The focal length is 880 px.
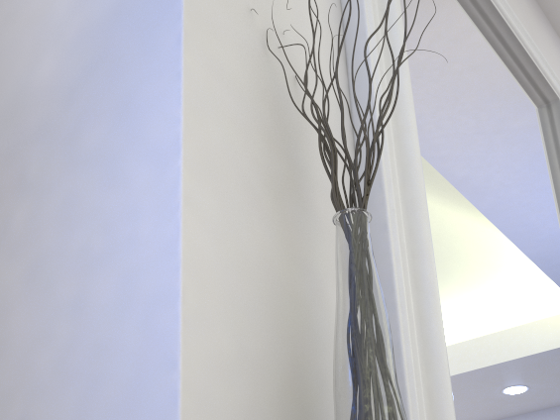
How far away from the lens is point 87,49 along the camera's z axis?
75 centimetres

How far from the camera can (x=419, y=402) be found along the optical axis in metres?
0.74

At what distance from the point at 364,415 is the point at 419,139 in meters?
0.50

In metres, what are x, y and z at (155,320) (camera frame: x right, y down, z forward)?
(-0.08, 0.07, 0.57)

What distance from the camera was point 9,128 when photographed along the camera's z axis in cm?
77

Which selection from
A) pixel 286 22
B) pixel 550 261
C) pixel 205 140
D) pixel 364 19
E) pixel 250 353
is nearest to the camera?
pixel 250 353

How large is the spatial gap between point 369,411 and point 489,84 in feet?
2.85

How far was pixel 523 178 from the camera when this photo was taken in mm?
1332

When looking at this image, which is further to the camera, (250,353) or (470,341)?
(470,341)

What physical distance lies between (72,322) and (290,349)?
0.52 ft

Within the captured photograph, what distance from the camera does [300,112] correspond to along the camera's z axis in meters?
0.75

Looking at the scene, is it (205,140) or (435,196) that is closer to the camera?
(205,140)

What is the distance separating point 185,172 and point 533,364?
646 millimetres

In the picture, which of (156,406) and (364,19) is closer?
(156,406)

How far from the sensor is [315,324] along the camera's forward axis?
0.69 metres

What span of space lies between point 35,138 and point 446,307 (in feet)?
1.44

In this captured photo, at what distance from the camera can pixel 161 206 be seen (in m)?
0.61

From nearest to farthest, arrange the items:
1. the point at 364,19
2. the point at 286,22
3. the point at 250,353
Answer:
the point at 250,353 → the point at 286,22 → the point at 364,19

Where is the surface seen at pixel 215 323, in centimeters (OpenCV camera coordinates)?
(-4, 8, 58)

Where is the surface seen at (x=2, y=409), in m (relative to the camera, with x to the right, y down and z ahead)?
(-0.20, 0.14, 0.63)

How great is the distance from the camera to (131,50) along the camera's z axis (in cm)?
71

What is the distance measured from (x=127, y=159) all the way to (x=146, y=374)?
0.18 metres

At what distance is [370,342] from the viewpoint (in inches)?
23.6
